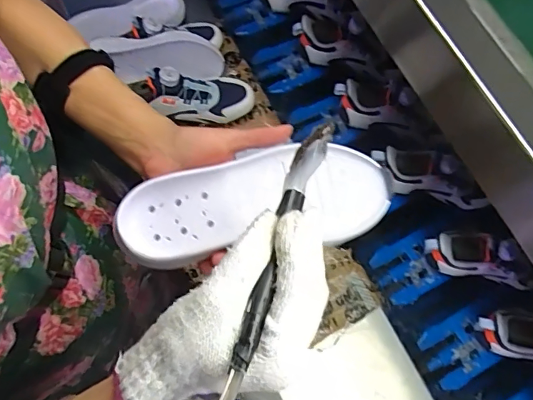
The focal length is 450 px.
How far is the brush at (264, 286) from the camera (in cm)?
28.5
